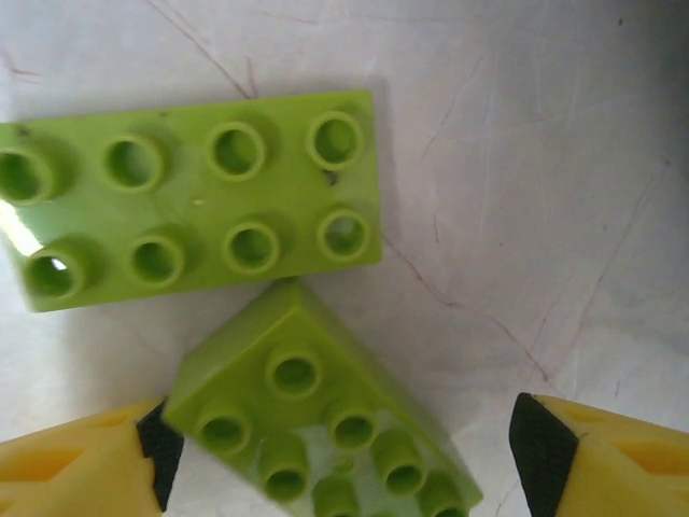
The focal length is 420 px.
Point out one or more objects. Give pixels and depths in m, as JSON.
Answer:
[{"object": "flat eight-stud lime brick", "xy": [194, 199], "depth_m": 0.071}, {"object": "glossy lime-green studded plastic brick", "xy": [312, 431], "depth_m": 0.078}]

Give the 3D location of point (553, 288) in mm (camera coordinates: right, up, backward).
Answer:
(51, -7, -100)

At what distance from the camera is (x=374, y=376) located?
81mm

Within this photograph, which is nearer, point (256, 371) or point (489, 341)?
point (256, 371)

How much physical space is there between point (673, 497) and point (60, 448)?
90 mm

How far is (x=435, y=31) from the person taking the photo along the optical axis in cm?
7.8

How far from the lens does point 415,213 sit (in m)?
0.089

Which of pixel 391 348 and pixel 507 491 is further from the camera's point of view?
pixel 507 491

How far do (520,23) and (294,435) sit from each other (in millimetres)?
89

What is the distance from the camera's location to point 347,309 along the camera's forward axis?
0.305ft

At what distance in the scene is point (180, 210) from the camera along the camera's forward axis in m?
0.071

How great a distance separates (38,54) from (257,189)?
0.138 feet

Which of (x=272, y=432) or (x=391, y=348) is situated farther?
(x=391, y=348)

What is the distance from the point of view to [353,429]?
78 millimetres

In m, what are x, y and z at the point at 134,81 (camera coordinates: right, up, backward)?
(-0.036, 0.031, -0.073)

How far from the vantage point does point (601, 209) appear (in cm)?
9.5

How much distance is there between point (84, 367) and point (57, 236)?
3.2 centimetres

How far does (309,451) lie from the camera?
0.263ft
